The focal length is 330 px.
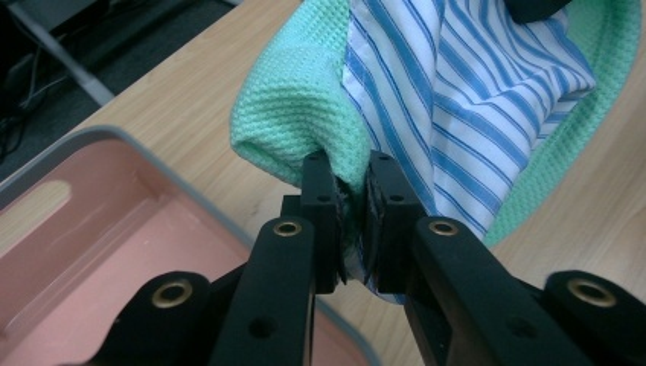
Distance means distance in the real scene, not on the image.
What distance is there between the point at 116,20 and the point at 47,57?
378 millimetres

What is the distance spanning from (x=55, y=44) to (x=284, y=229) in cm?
176.3

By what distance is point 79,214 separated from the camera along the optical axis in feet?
0.855

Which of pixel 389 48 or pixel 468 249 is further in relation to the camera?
pixel 389 48

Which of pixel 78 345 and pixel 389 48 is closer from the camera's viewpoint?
pixel 389 48

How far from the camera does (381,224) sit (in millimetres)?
78

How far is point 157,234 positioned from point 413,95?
254mm

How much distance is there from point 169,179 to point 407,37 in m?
0.162

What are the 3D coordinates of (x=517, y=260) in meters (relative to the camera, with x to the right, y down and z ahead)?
(0.138, 0.054, 0.233)

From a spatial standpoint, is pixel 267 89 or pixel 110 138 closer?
pixel 267 89

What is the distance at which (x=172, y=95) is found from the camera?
375 millimetres

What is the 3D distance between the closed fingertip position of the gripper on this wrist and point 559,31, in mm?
114

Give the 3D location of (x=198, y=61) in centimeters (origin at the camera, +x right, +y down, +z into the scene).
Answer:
(-15.0, -14.7, 39.8)

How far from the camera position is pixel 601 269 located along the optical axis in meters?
0.223

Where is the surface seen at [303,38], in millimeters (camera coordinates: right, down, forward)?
(-6, -47, 107)

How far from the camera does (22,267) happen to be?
247 millimetres

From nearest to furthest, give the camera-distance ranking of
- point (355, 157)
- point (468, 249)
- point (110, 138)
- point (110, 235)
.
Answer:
point (468, 249), point (355, 157), point (110, 138), point (110, 235)

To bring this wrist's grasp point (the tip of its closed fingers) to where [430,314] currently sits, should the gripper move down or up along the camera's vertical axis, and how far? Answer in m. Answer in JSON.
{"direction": "down", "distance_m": 0.027}

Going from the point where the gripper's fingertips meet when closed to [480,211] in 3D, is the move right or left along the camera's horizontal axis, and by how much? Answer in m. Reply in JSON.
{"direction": "right", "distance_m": 0.040}

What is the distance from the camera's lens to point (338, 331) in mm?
157

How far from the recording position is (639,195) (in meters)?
0.244

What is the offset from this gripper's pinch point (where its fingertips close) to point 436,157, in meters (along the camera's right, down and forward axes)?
(0.029, -0.011, 0.003)

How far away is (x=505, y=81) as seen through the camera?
11.9 cm

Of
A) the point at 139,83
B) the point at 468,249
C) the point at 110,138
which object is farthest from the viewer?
the point at 139,83

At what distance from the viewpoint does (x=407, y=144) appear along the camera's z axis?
0.110 m

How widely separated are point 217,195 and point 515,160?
248mm

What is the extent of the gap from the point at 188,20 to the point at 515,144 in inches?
73.06
